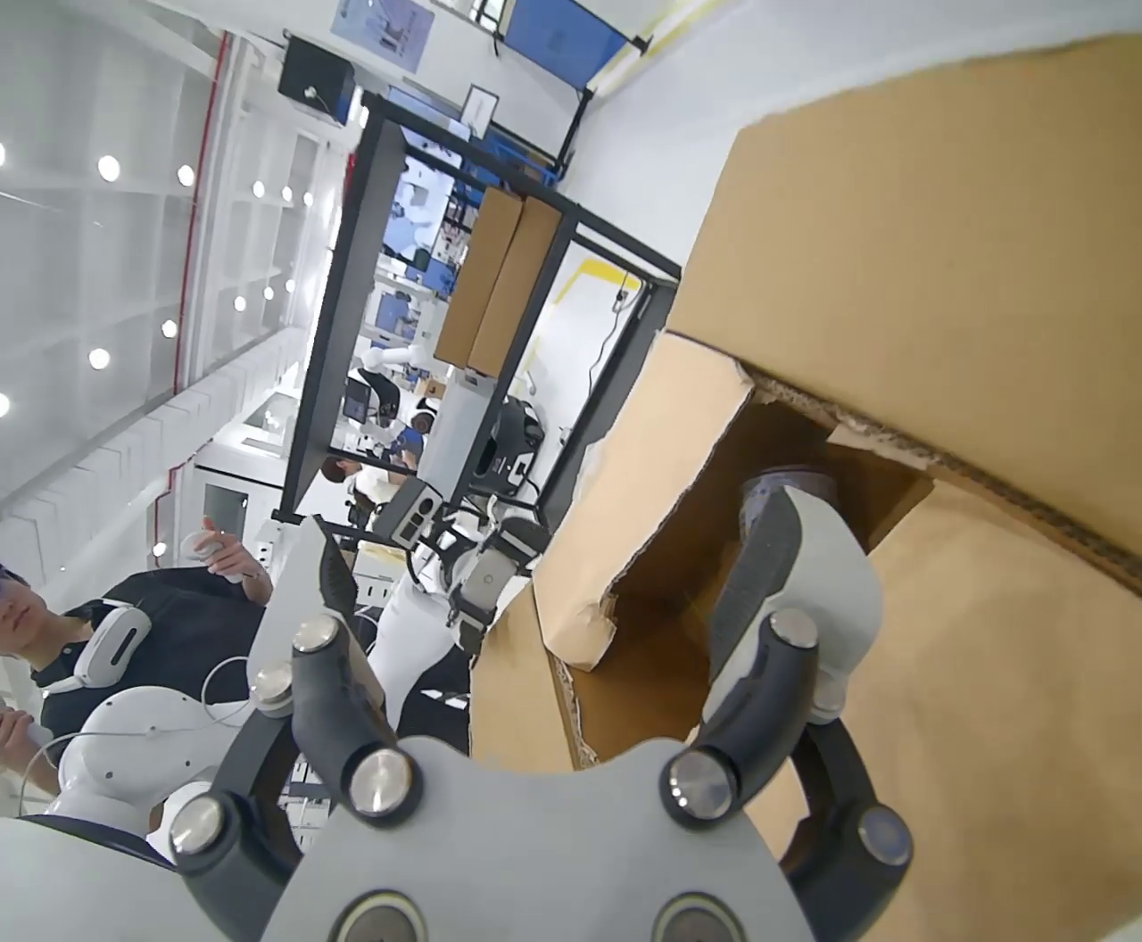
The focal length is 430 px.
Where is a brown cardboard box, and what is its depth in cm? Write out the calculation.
Position in the image: (533, 236)
Endpoints: (483, 373), (544, 203)
Apparent size = √((544 - 483)² + (373 - 203)²) = 181 px
True size ≈ 29.7 cm
Distance from the camera = focal length · true size / apparent size = 430 · 29.7 / 181 = 70.6 cm
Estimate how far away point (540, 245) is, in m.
0.698
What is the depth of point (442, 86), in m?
3.101
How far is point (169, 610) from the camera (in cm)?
78.5
